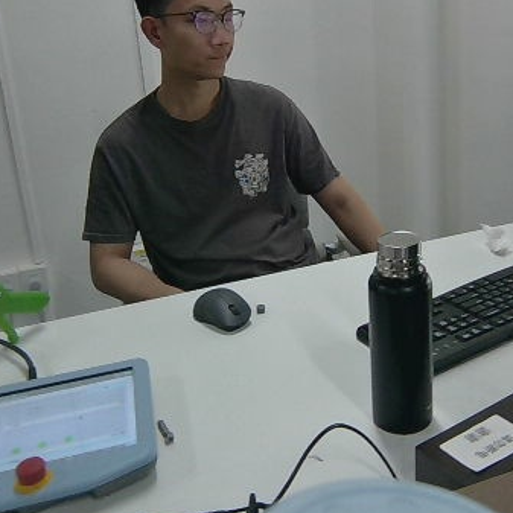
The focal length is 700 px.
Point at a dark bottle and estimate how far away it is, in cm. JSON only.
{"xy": [399, 289], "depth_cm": 74.7}
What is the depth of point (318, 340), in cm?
100.9
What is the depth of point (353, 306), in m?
1.10
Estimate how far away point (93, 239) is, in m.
1.48
